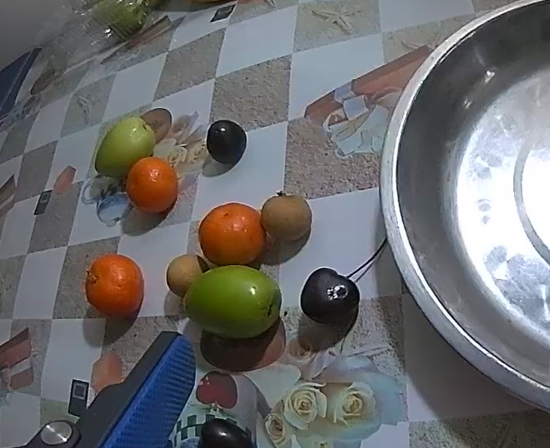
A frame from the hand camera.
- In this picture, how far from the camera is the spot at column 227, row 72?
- Approximately 350 millimeters.
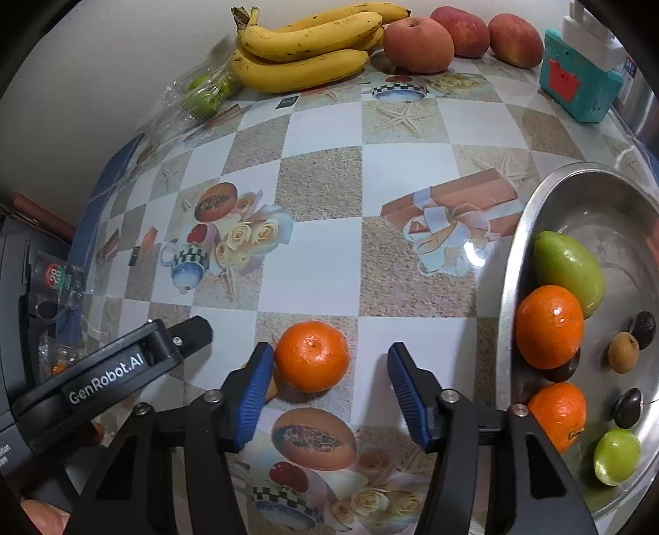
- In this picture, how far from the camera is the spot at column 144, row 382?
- Approximately 76 millimeters.
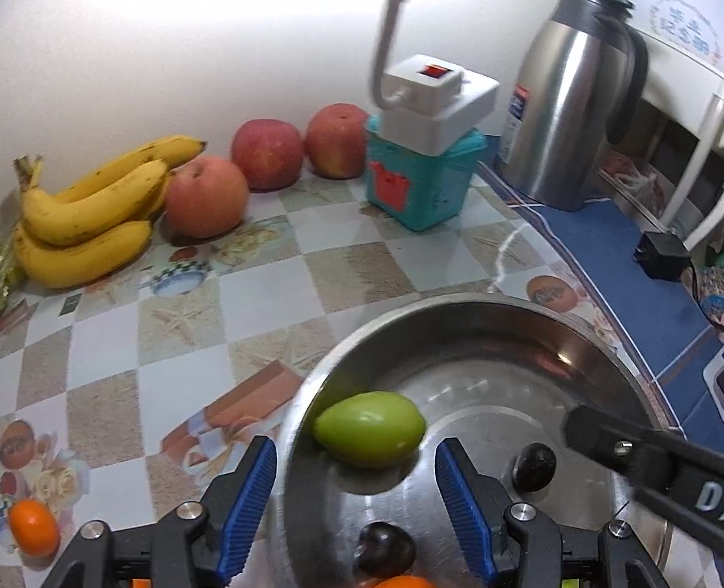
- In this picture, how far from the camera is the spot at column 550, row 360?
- Approximately 207 millimeters.
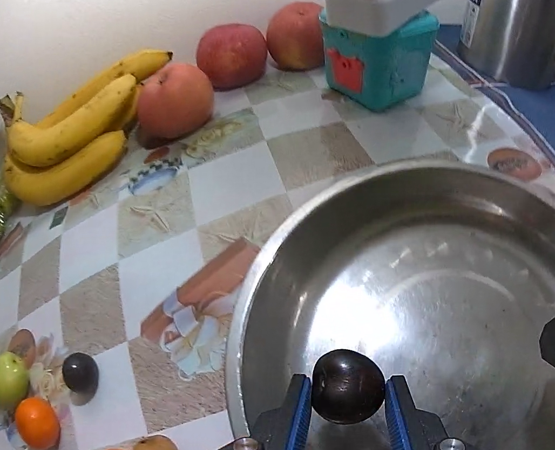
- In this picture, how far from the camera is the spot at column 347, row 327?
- Approximately 173 millimeters.
